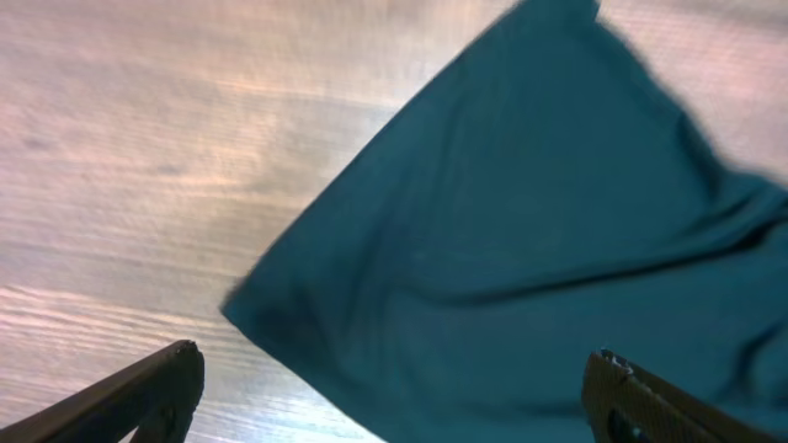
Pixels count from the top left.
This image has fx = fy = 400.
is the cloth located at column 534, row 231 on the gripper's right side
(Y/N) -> Y
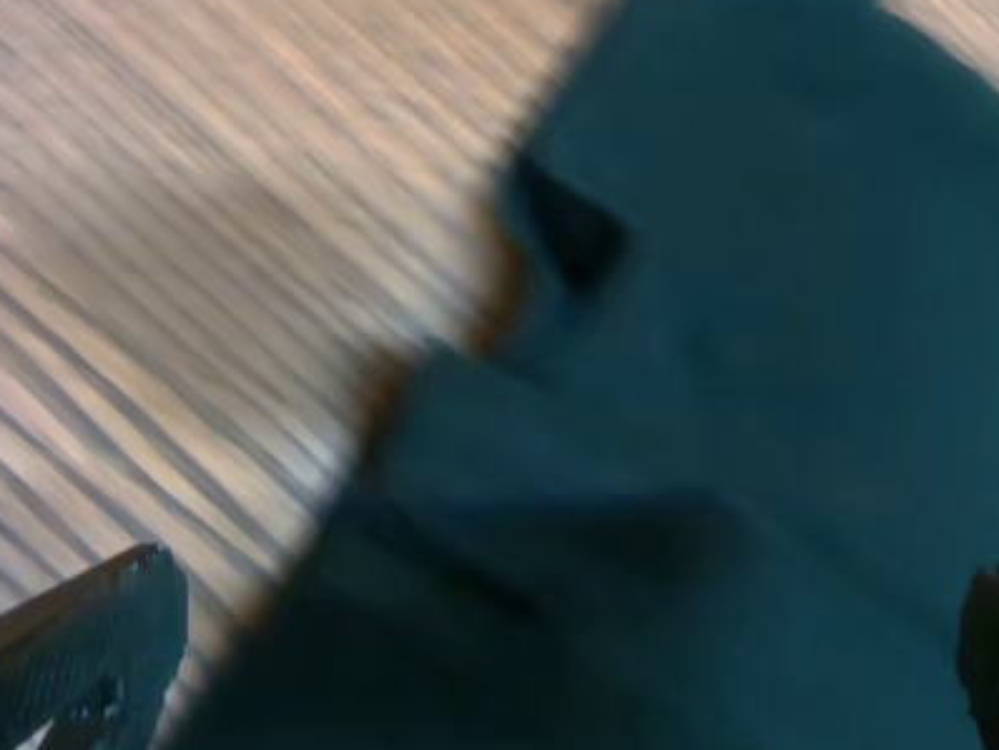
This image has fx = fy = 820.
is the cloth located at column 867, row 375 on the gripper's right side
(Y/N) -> Y
